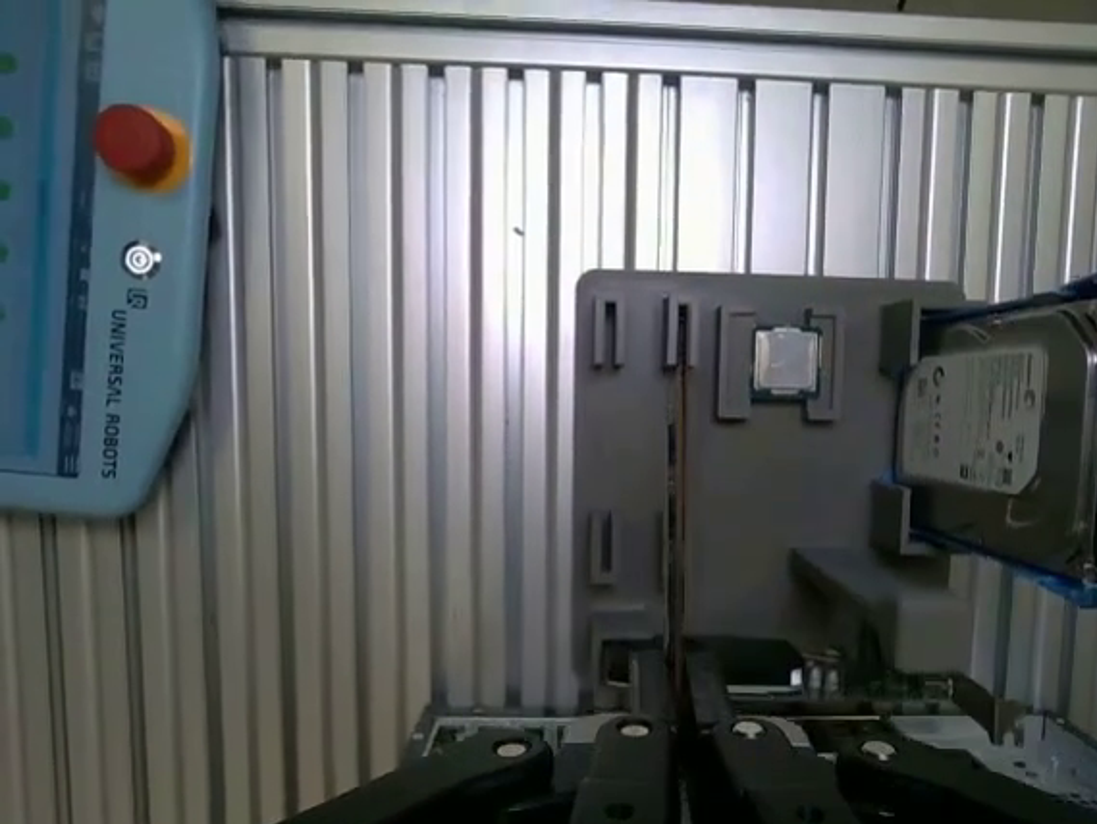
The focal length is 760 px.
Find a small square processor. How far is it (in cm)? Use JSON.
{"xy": [787, 361], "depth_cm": 38.6}
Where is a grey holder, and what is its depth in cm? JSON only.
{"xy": [772, 502], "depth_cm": 40.3}
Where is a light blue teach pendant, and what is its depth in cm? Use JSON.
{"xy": [76, 253], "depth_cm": 34.5}
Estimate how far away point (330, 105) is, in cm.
37.5
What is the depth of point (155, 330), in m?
0.349
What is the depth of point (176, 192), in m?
0.343
